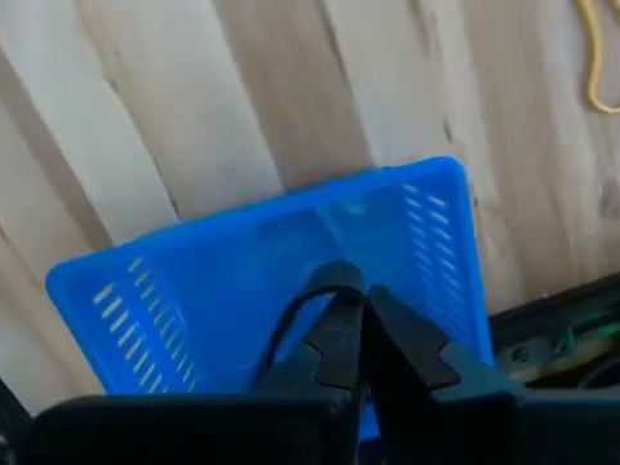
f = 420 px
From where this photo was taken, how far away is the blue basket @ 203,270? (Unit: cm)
It's 21.1 centimetres away.
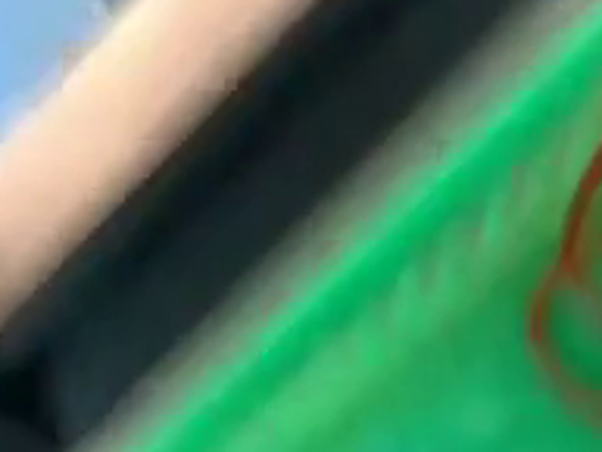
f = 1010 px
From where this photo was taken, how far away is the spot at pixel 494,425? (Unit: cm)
It's 15.3 centimetres away.
